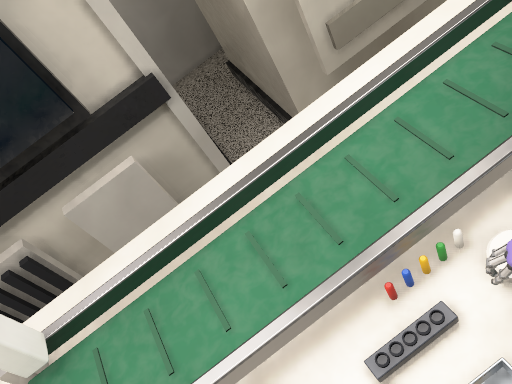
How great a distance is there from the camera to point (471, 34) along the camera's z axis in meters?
1.48

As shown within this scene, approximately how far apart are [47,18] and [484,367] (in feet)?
5.21

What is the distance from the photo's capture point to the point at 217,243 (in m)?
1.32

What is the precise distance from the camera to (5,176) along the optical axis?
1685mm

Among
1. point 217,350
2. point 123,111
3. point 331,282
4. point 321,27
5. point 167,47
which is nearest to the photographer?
point 331,282

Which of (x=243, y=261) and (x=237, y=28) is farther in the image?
(x=237, y=28)

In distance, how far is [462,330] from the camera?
1005 mm

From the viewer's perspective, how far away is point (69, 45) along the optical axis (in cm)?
161.5

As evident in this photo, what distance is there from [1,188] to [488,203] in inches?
63.69

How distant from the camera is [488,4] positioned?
134.0cm

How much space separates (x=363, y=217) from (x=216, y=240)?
41.9 cm

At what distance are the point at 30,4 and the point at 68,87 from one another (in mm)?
304

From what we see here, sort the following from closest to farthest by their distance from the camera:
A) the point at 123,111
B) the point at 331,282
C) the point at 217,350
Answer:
the point at 331,282 < the point at 217,350 < the point at 123,111

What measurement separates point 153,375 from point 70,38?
114.3 cm

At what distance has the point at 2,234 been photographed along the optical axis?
191.8 cm

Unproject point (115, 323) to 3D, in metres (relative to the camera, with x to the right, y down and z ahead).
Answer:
(-0.393, 0.368, 1.308)

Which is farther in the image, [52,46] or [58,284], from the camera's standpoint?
[58,284]

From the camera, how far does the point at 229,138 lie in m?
2.94

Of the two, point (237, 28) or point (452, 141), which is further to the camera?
point (237, 28)

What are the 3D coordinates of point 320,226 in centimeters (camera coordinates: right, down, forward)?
(16.7, 9.0, 121.2)

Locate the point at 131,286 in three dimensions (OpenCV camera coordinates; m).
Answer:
(-0.354, 0.269, 1.329)

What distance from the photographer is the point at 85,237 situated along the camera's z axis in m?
2.12

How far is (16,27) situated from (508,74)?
58.49 inches
